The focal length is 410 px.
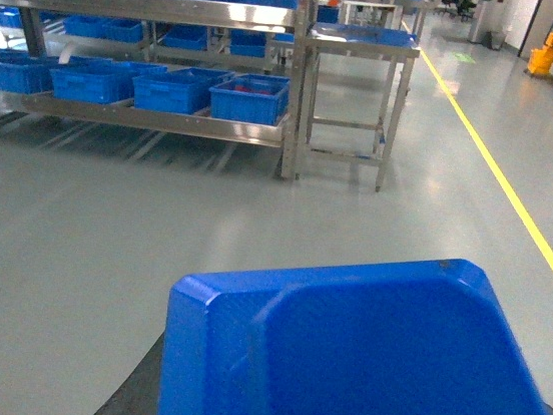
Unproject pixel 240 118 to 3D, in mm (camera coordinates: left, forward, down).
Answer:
(187, 2110, -460)

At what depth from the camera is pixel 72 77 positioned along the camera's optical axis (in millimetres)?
2131

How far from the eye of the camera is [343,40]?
1984 millimetres

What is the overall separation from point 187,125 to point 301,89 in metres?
0.620

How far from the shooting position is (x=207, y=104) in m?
2.436

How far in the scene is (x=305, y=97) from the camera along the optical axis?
214.2 centimetres

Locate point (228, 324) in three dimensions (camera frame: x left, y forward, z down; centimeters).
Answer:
(0.8, 6.8, 2.0)

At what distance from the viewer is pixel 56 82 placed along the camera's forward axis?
2152mm

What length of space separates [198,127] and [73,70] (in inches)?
29.56

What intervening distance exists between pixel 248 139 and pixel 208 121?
0.227 metres

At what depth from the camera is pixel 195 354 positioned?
6.5 cm

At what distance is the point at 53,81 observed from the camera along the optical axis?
2152 mm

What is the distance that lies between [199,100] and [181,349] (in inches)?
92.99

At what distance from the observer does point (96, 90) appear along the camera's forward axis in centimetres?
213.9

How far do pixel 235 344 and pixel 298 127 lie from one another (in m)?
2.262

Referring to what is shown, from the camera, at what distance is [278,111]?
216.2 centimetres

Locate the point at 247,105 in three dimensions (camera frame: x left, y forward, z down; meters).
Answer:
(0.148, 2.073, -0.518)
